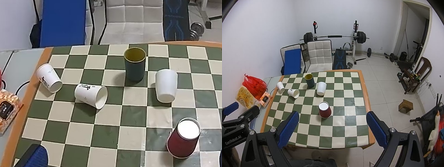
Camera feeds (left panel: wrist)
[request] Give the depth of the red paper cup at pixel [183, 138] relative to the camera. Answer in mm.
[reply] The depth is 488 millimetres.
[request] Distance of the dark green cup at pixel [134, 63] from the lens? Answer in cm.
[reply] Around 65.4 centimetres.
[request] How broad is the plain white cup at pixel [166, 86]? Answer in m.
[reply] Something like 0.069 metres.
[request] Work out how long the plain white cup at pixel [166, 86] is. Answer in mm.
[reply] Roughly 107 millimetres at its longest.
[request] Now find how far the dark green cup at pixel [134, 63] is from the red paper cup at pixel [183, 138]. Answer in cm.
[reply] Estimated: 28.0 centimetres.
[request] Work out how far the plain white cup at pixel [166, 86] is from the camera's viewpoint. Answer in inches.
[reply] Somewhere near 25.1 inches.
